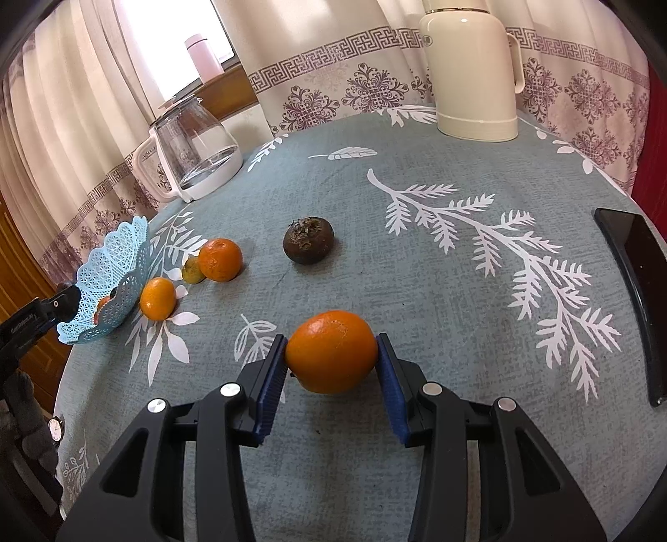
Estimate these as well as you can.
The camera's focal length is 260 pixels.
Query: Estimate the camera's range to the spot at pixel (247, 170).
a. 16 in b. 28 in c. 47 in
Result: a. 16 in
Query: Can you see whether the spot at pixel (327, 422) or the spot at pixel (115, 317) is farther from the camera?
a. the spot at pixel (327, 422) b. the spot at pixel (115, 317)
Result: b. the spot at pixel (115, 317)
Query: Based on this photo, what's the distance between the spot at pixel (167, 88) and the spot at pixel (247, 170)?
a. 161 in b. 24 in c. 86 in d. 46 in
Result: b. 24 in
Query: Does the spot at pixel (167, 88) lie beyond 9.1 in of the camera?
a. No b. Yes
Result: b. Yes
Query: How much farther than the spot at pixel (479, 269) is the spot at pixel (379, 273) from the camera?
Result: 1 in.
